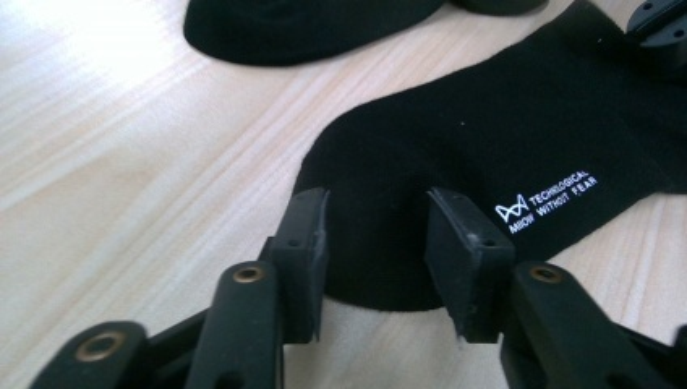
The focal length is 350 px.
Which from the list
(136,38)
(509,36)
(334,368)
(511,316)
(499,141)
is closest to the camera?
(511,316)

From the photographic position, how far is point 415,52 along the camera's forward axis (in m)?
0.164

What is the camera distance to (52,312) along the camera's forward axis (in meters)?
0.102

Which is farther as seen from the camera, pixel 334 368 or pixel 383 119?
pixel 383 119

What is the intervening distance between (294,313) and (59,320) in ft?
0.260

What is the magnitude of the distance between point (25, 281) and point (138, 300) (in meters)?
0.034

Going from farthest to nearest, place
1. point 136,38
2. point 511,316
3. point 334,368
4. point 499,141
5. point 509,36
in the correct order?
point 509,36
point 136,38
point 499,141
point 334,368
point 511,316

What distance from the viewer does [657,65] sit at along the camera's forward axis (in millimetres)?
153

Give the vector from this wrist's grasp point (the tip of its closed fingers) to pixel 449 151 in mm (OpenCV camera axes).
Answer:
(27, -22, 7)

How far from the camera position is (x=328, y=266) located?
3.71 inches

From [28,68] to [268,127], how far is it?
0.100 metres

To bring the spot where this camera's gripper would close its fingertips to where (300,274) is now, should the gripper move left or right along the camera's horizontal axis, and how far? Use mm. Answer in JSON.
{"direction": "left", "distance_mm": 18}

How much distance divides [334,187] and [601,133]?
10.8 cm

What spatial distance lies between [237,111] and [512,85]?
0.385 feet

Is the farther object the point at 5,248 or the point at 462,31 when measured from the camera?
the point at 462,31

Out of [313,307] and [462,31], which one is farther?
[462,31]

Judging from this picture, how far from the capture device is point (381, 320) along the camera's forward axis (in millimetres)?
110

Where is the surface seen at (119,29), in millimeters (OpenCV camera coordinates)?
(-100, -73, 155)

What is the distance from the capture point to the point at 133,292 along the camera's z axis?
0.351 feet

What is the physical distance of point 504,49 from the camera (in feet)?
0.548

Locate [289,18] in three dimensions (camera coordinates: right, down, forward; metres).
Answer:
(-0.025, -0.080, 0.159)

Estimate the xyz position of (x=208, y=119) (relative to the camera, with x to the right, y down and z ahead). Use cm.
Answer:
(-5.3, -3.0, 13.8)

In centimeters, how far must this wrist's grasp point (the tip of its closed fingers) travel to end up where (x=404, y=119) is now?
4.1

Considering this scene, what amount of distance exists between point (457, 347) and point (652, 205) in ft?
0.325

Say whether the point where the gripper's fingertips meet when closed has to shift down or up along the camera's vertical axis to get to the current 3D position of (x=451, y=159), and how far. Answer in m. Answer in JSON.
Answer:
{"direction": "up", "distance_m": 0.019}

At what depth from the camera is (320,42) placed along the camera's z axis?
0.516 feet

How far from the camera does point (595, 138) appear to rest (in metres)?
0.132
